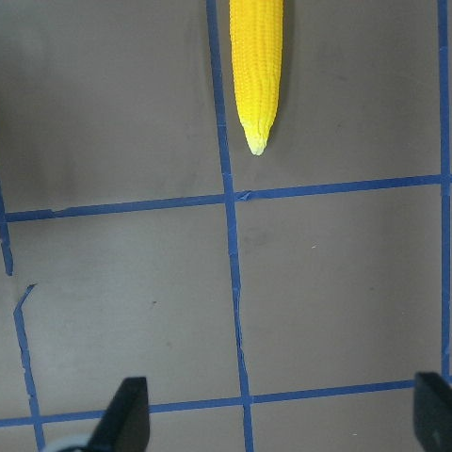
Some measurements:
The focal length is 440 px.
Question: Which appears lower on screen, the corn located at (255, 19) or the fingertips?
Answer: The fingertips

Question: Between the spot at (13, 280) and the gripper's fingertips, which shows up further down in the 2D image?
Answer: The gripper's fingertips

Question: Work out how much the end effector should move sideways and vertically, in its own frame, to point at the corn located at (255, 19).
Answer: 0.5 centimeters to the left, then 22.1 centimeters up

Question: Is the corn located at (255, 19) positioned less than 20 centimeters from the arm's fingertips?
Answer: No

